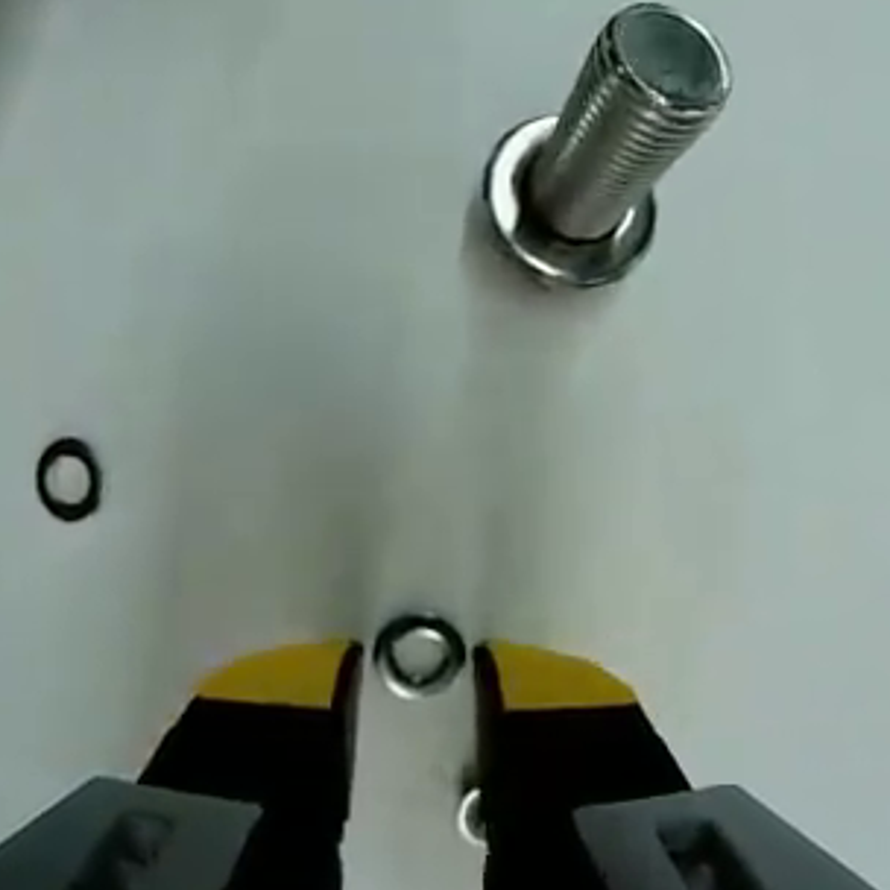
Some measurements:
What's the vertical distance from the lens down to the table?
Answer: 12.9 centimetres.
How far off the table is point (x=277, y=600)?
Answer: 0.0 centimetres.
